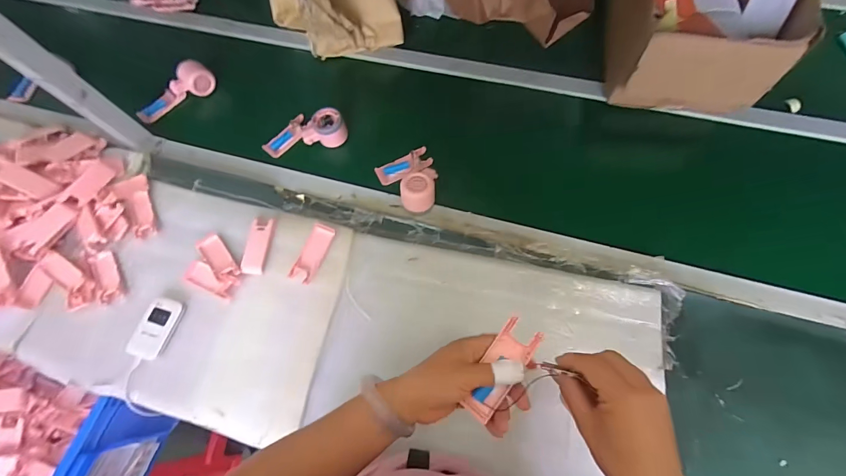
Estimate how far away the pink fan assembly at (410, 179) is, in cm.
64.1
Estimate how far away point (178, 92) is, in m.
0.750
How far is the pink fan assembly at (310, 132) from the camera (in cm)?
70.8
